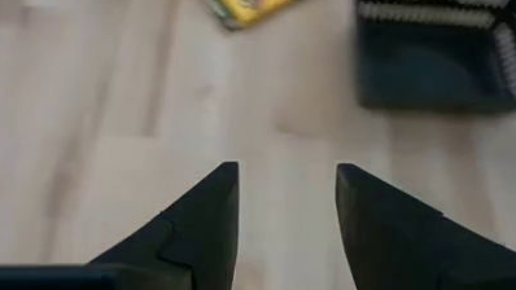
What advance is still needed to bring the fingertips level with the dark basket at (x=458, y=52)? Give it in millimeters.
269 millimeters
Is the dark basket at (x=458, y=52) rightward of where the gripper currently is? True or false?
True
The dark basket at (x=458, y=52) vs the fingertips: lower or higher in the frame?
Higher
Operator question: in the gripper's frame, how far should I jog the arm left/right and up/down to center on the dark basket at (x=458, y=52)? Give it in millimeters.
174 millimeters to the right; 26 millimeters down
